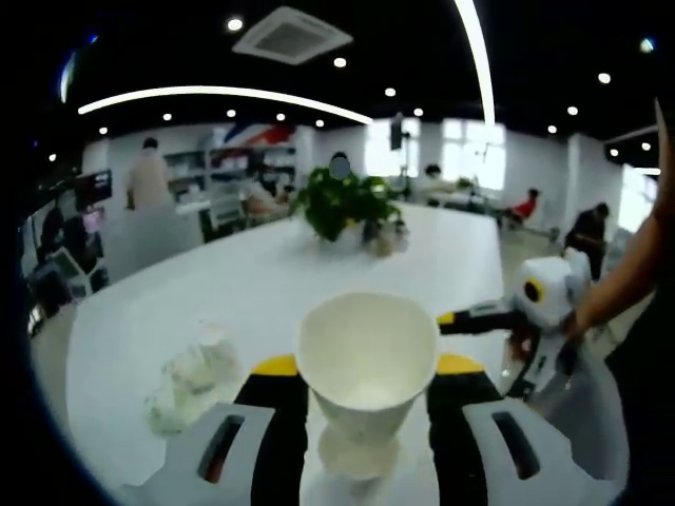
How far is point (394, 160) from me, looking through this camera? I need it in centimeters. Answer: approx. 544.0 centimeters
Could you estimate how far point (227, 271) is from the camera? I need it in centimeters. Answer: approx. 65.9 centimeters
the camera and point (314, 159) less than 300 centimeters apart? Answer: no
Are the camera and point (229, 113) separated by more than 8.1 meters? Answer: no
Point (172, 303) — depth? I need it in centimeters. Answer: approx. 45.9 centimeters
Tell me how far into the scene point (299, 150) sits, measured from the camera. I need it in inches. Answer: approx. 231.0 inches
